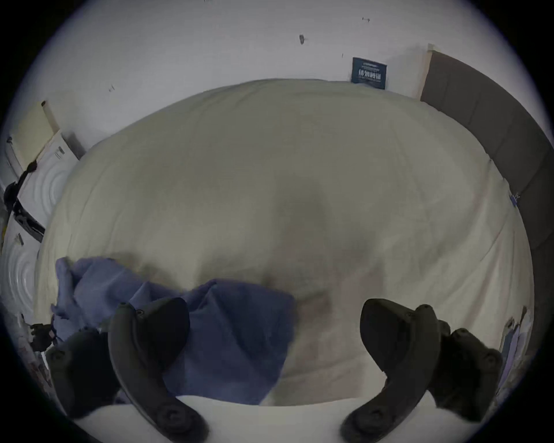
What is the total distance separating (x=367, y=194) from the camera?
15.4cm

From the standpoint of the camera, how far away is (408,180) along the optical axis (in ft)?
0.523

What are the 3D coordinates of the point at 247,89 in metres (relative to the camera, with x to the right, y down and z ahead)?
(-0.092, -0.408, 0.394)

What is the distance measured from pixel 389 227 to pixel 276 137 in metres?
0.188

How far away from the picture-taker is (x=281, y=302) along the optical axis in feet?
0.365

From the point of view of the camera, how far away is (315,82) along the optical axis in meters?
0.411

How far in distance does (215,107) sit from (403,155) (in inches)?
16.35

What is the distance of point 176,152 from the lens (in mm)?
229

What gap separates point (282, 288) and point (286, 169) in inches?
4.97

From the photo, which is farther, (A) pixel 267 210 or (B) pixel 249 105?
(B) pixel 249 105

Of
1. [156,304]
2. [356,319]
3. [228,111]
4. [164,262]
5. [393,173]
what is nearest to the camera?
[156,304]

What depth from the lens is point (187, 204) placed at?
16.6 centimetres

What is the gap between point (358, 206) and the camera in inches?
5.82

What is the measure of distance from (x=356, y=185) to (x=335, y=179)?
0.024 meters

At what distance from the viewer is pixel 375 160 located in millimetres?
180

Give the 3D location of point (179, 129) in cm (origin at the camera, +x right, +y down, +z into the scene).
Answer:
(-21.6, -20.2, 28.2)

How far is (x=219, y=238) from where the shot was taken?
0.468 ft

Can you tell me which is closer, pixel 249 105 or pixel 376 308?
pixel 376 308

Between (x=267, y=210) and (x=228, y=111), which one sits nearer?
(x=267, y=210)

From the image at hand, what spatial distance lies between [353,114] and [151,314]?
381 millimetres

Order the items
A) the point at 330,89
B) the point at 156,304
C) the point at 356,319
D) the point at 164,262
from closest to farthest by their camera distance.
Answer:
the point at 156,304
the point at 356,319
the point at 164,262
the point at 330,89

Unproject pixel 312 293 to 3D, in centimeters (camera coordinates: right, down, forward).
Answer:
(2.7, 5.4, 11.4)

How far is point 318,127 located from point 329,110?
87 mm
